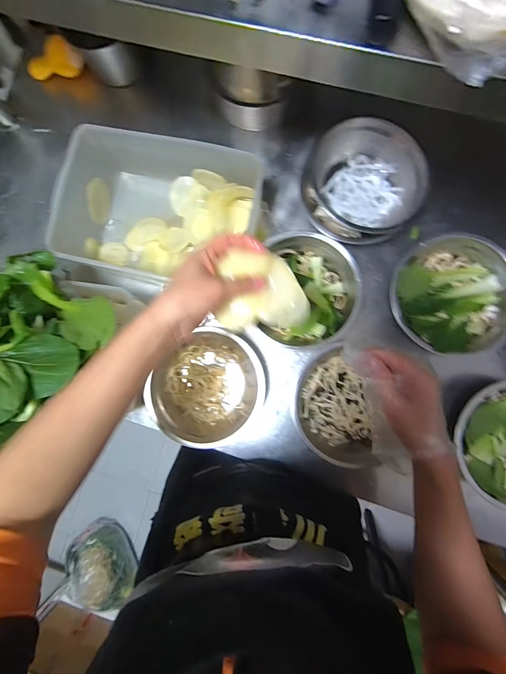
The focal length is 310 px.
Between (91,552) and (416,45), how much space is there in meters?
1.612

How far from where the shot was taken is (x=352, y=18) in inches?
10.83

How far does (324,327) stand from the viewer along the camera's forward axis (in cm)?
49.8

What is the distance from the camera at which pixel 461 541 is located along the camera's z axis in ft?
1.029

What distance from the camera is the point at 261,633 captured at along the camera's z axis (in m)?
0.202

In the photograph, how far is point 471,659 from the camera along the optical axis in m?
0.281

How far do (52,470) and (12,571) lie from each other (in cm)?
6.8

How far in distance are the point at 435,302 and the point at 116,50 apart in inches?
28.77

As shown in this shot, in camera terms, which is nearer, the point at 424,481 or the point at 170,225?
the point at 424,481

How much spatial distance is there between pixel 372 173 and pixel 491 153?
19.1 centimetres

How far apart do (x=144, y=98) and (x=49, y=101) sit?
0.188 meters

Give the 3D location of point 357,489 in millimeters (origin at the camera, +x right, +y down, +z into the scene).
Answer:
(182, 267, 538)

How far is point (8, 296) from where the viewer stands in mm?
427

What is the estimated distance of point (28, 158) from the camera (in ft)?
2.093

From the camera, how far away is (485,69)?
0.252 metres

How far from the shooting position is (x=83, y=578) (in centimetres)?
112.3

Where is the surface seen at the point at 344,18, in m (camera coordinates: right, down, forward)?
(0.082, -0.287, 0.277)

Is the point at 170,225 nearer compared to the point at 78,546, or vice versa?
the point at 170,225

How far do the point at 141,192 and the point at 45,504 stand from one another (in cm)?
53.3

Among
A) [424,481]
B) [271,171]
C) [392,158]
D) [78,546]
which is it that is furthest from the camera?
[78,546]

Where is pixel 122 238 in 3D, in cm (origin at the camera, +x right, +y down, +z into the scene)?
(-25.5, -19.2, 60.1)

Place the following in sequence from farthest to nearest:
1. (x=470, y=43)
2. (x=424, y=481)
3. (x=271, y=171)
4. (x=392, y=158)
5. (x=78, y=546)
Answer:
(x=78, y=546) > (x=271, y=171) > (x=392, y=158) > (x=424, y=481) > (x=470, y=43)

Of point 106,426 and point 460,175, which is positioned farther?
point 460,175
